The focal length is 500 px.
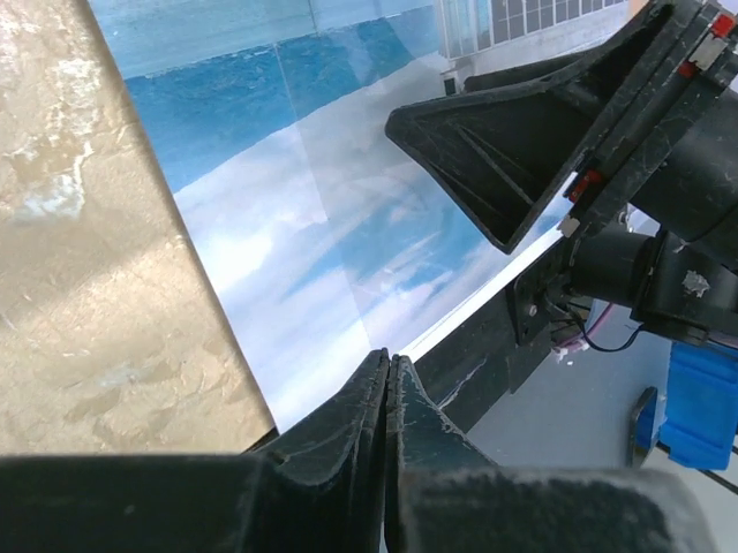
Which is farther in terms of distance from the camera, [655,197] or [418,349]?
[418,349]

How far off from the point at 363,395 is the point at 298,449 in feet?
0.095

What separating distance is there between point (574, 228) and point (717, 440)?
2.567 feet

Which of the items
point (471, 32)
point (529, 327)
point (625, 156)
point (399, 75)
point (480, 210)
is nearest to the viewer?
point (625, 156)

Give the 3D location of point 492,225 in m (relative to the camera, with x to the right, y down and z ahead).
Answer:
(0.051, -0.021, 0.200)

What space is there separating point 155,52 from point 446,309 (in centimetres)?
21.7

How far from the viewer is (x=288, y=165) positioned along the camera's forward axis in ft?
0.742

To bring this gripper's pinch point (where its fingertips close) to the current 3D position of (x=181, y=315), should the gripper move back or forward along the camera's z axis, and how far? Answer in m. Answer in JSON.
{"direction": "forward", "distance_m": 0.063}

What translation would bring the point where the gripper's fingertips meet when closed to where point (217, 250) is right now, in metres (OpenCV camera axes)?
(-0.069, -0.036, 0.066)

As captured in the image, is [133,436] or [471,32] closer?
[133,436]

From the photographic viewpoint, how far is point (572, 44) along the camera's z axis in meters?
0.348

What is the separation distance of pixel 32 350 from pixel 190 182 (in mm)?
80

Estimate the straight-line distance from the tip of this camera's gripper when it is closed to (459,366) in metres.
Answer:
0.220

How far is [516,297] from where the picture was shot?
1.244 feet

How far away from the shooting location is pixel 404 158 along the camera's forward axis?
270 millimetres

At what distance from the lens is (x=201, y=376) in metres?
0.224

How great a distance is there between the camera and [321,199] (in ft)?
0.793

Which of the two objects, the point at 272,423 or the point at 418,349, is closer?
the point at 272,423

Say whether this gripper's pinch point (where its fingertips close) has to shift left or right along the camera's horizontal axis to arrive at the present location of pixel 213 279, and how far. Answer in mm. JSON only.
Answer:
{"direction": "left", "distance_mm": 71}

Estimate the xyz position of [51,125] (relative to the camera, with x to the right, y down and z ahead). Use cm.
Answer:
(-10.1, -4.8, 16.8)

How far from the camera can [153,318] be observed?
0.671 ft

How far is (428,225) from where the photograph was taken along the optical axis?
29.5 cm

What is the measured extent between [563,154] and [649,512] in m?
0.168

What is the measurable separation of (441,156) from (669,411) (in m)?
0.829

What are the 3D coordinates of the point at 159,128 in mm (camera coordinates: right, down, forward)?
(-76, -54, 188)

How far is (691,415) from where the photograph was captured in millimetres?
773

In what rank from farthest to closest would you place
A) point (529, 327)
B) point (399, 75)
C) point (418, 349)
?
point (529, 327)
point (418, 349)
point (399, 75)
